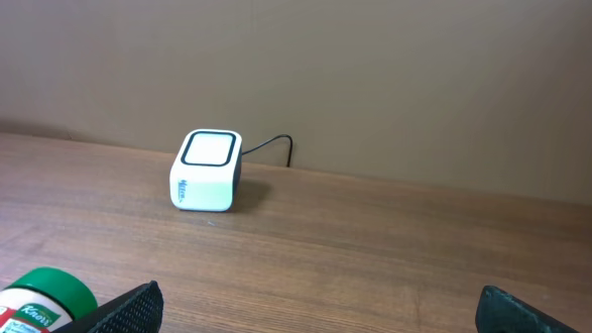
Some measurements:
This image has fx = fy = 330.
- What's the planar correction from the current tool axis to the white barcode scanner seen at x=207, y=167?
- left: 16.4 cm and down: 10.6 cm
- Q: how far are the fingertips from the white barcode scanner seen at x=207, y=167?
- 41.2 cm
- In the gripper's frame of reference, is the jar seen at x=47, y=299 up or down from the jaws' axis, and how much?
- down: 11.0 cm
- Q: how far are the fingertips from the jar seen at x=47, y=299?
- 25.7 cm
